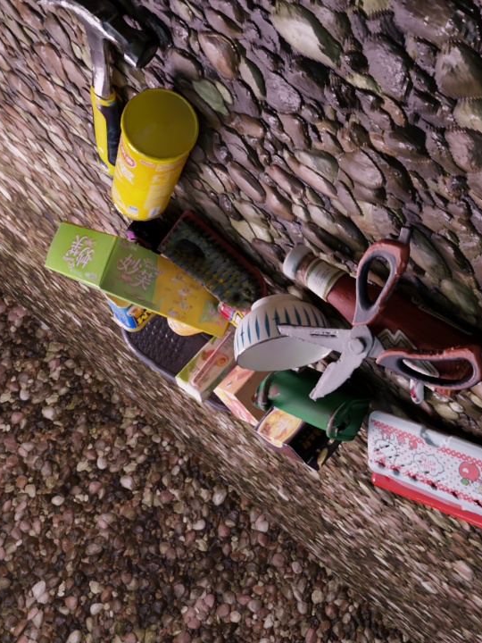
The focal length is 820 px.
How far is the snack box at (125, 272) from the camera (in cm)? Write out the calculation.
Endpoints: (50, 244), (227, 320)
Physical size ≈ 25.4 cm
Size in the image = sqrt((227 - 50)^2 + (320 - 244)^2) = 193 px
Depth = focal length * physical size / size in the image = 820 * 25.4 / 193 = 107.9 cm
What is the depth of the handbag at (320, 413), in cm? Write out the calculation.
Endpoints: (263, 379), (362, 423)
Physical size ≈ 13.8 cm
Size in the image = sqrt((362 - 263)^2 + (423 - 379)^2) = 108 px
Depth = focal length * physical size / size in the image = 820 * 13.8 / 108 = 104.8 cm
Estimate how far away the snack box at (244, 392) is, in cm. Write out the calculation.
Endpoints: (241, 367), (241, 420)
Physical size ≈ 8.8 cm
Size in the image = 420 - 367 = 53 px
Depth = focal length * physical size / size in the image = 820 * 8.8 / 53 = 136.2 cm
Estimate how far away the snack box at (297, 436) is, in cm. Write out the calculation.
Endpoints: (260, 420), (330, 457)
Physical size ≈ 11.0 cm
Size in the image = sqrt((330 - 260)^2 + (457 - 420)^2) = 79 px
Depth = focal length * physical size / size in the image = 820 * 11.0 / 79 = 114.2 cm
